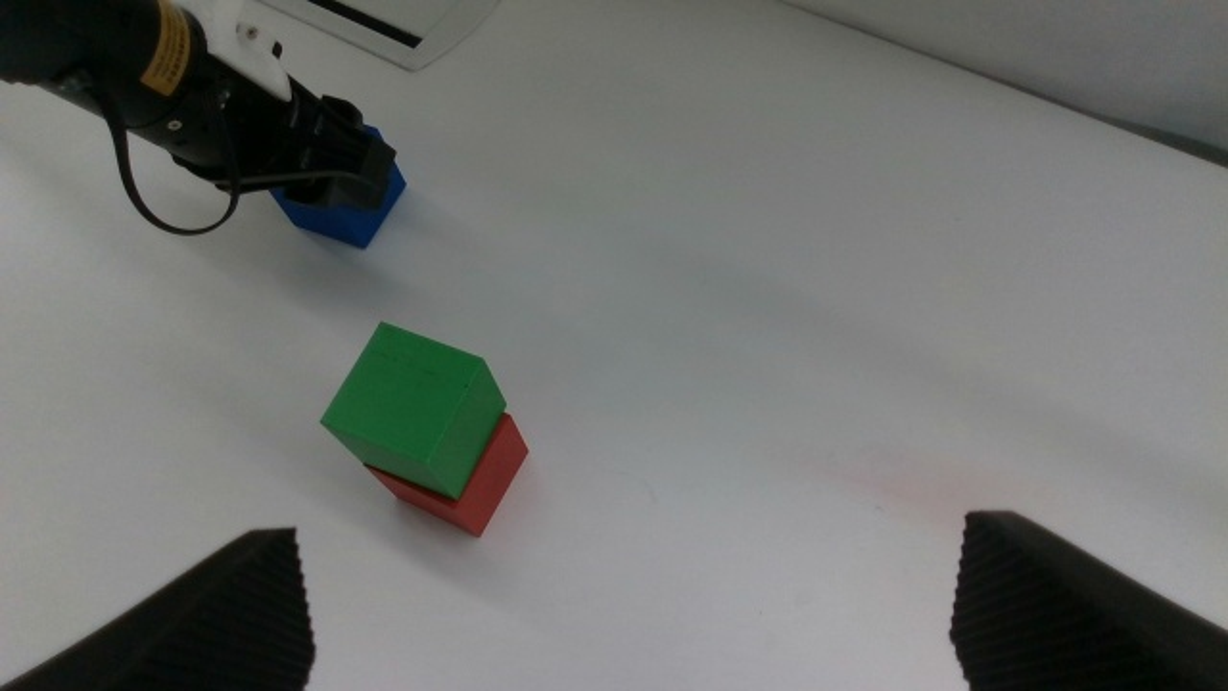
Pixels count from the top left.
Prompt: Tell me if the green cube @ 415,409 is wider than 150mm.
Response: no

